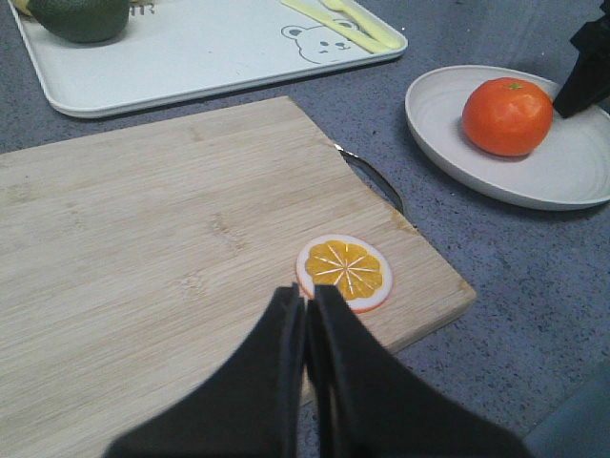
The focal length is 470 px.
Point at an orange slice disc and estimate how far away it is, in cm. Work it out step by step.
Location: (345, 271)
Endpoints: (298, 256), (391, 286)
Apparent span = sqrt((391 - 298)**2 + (286 - 256)**2) = 98 px
Actual span ~ 5.9 cm
Distance from the camera = focal length * actual span / apparent span = 470 * 5.9 / 98 = 28.3 cm
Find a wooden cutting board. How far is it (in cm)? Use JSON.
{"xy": [172, 249], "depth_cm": 28.4}
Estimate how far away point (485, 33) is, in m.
0.618
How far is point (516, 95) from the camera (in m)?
0.388
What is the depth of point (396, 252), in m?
0.304
